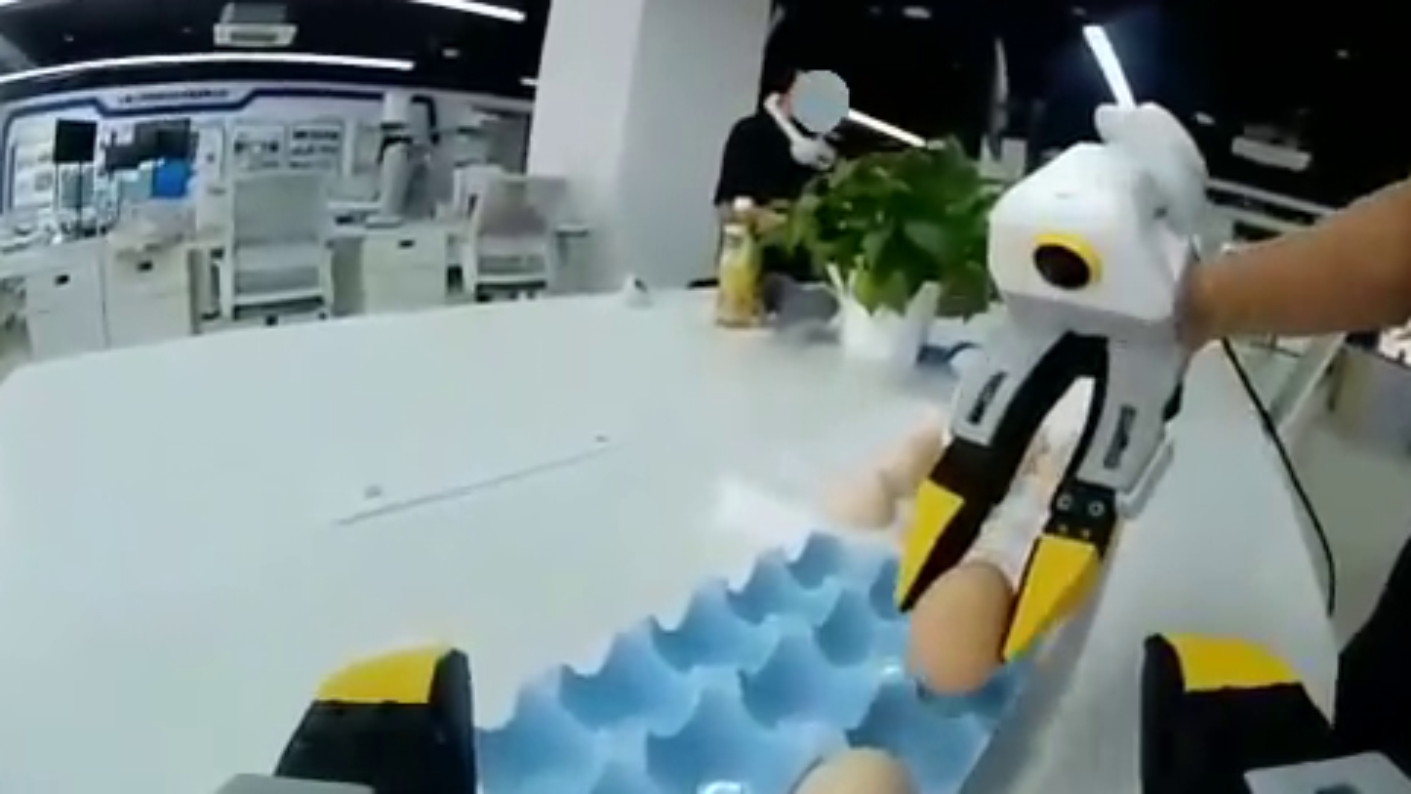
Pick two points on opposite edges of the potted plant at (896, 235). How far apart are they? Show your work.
Physical size ≈ 28.1 cm
Endpoints: (842, 164), (957, 315)
Size in the image = √((957 − 842)² + (315 − 164)²) = 190 px
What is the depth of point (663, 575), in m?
0.335
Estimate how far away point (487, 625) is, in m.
0.262
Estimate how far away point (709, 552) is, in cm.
36.8
